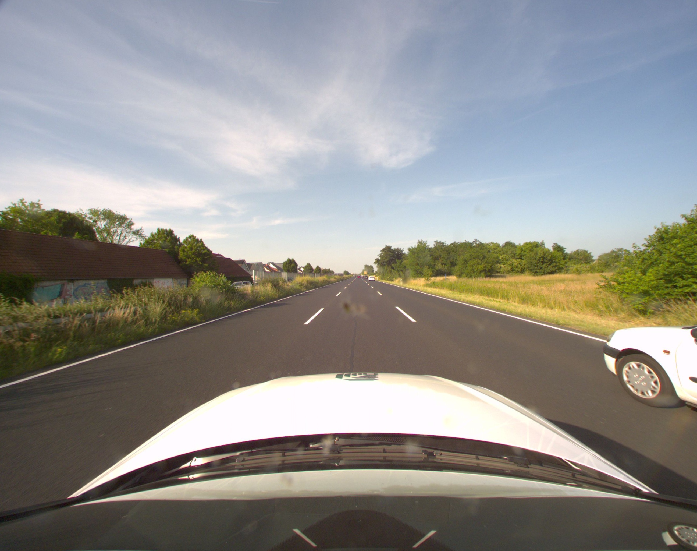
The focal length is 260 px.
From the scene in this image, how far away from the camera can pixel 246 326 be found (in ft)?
27.0

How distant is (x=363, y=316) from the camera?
9.63 metres

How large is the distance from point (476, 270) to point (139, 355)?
54.8 m

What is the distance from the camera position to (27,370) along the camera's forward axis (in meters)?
4.54

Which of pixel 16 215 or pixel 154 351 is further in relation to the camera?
pixel 16 215

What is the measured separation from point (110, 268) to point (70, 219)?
40.7 metres

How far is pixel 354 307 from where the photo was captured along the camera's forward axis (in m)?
12.5

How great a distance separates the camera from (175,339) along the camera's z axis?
661 cm

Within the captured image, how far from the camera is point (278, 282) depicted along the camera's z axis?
2022cm

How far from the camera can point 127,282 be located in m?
28.4

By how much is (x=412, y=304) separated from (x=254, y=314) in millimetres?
7570

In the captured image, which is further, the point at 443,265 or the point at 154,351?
the point at 443,265

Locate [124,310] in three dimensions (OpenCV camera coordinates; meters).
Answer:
(-6.49, 1.01, 7.39)

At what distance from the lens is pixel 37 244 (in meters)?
22.4

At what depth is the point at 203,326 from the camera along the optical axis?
8275 millimetres

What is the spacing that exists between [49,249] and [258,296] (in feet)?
74.5

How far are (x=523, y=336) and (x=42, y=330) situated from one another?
10595 mm

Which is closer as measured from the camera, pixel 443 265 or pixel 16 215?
pixel 16 215

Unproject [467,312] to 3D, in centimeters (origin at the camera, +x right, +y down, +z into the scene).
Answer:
(446, 148, 1021)

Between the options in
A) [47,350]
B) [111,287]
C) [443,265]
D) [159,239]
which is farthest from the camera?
[443,265]

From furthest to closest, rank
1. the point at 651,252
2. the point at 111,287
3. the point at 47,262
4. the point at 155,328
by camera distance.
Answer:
1. the point at 111,287
2. the point at 47,262
3. the point at 651,252
4. the point at 155,328

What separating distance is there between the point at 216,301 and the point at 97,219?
313 ft

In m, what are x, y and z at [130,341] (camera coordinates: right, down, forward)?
(-5.57, 1.67, 6.52)
